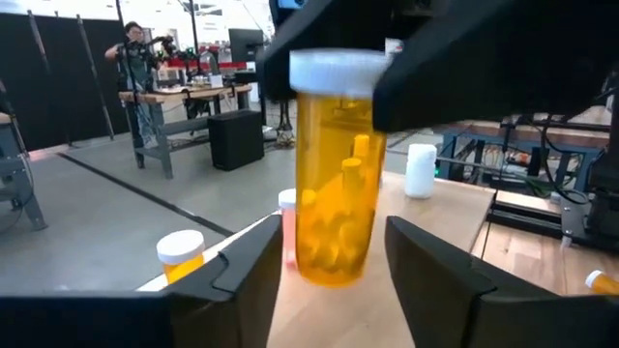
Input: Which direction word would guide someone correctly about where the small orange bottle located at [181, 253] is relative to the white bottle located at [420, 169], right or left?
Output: left
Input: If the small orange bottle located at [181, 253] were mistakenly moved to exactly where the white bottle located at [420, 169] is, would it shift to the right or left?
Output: right
